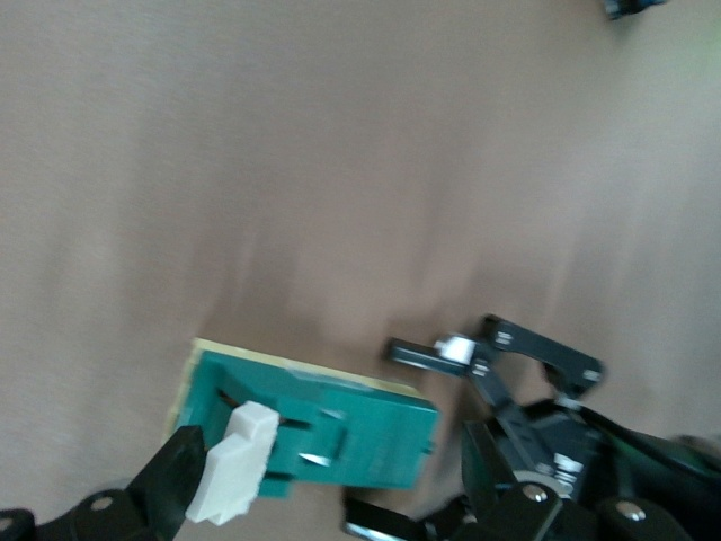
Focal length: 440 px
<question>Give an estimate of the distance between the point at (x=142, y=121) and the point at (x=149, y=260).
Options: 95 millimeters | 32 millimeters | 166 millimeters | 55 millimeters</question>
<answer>55 millimeters</answer>
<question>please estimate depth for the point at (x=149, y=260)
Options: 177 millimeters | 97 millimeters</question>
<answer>177 millimeters</answer>
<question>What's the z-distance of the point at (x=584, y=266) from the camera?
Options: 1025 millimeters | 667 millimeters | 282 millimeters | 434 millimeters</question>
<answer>282 millimeters</answer>
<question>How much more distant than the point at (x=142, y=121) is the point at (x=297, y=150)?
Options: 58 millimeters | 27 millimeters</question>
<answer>27 millimeters</answer>
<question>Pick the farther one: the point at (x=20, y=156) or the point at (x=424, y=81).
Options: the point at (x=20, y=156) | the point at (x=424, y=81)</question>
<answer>the point at (x=424, y=81)</answer>
